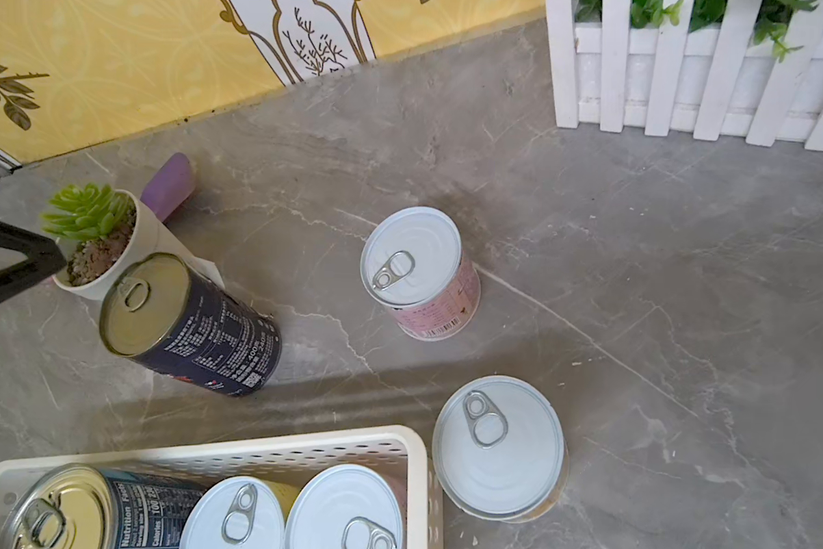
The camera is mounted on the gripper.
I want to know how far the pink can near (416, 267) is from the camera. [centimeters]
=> About 32.4 centimeters
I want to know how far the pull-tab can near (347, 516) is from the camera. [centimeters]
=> About 27.2 centimeters
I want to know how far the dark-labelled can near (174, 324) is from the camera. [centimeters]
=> About 30.6 centimeters
